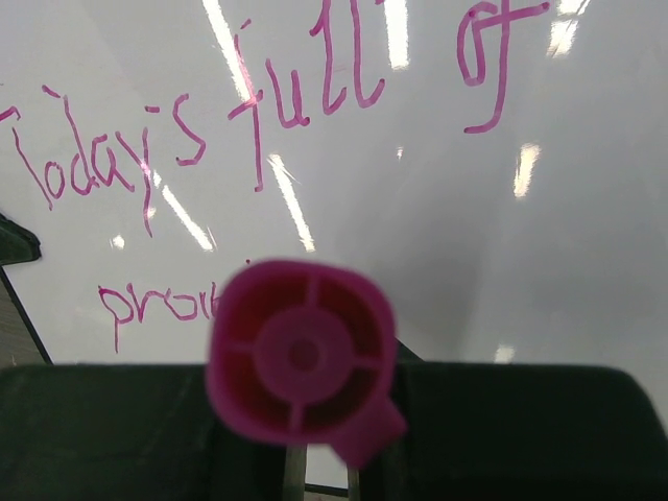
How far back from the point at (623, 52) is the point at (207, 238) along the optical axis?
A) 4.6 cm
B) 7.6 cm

B

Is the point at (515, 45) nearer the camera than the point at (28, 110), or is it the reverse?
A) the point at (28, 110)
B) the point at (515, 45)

B

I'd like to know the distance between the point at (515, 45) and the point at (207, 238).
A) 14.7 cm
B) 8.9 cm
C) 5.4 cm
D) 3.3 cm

A

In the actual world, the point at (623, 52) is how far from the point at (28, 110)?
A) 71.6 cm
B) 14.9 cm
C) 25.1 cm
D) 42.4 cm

C

